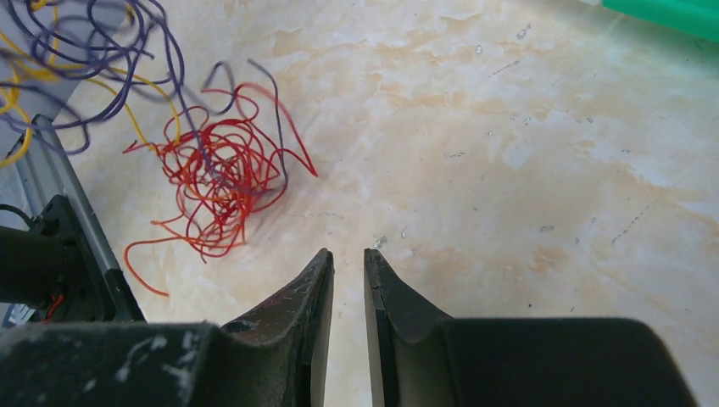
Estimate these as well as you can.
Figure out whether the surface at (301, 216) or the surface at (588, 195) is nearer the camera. surface at (588, 195)
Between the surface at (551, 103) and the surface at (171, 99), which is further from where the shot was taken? surface at (171, 99)
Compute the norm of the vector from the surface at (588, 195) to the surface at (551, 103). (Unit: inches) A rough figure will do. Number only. 2
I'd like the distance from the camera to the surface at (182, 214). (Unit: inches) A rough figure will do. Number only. 12
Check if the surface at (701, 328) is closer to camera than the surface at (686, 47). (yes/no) Yes.
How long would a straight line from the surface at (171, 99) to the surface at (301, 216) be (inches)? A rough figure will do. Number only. 9
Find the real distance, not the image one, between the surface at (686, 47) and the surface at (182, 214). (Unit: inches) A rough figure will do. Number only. 13
